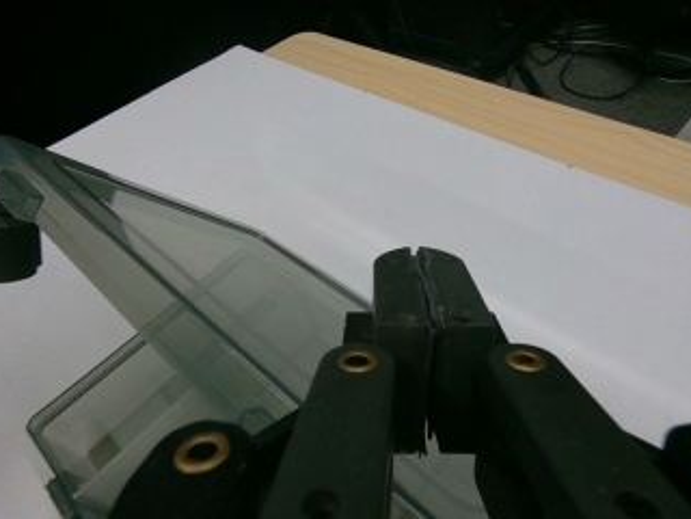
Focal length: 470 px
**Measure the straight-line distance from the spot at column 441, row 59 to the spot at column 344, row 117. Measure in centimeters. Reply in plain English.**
In the real scene, the spot at column 441, row 59 and the spot at column 344, row 117 are separated by 134.8 centimetres, point to point.

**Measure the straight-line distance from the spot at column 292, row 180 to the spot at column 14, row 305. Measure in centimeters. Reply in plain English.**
In the real scene, the spot at column 292, row 180 and the spot at column 14, row 305 are separated by 20.7 centimetres, point to point.

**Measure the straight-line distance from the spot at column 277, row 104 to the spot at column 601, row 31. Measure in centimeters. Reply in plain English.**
In the real scene, the spot at column 277, row 104 and the spot at column 601, row 31 are separated by 169.4 centimetres, point to point.

